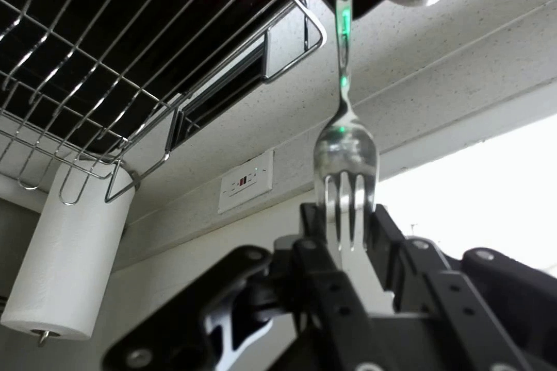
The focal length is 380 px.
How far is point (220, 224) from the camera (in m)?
0.649
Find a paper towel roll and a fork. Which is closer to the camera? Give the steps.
Paper towel roll: pixel (66, 252), depth ≈ 57.4 cm
Fork: pixel (344, 147), depth ≈ 15.2 cm
Comparison: 15.2 < 57.4
Closer to the camera: fork
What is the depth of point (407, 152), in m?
0.449
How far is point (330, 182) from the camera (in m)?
0.158
